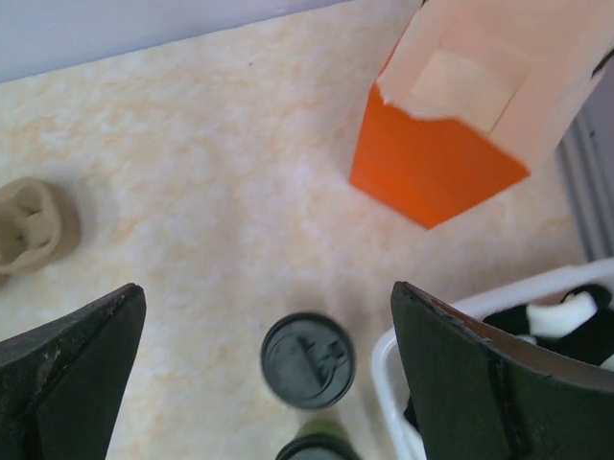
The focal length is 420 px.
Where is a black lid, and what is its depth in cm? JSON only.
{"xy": [307, 350], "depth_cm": 38.1}
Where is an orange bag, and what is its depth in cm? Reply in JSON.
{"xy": [483, 86], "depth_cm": 50.8}
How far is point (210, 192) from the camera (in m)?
0.54
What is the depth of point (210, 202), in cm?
53.6
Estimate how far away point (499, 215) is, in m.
0.48
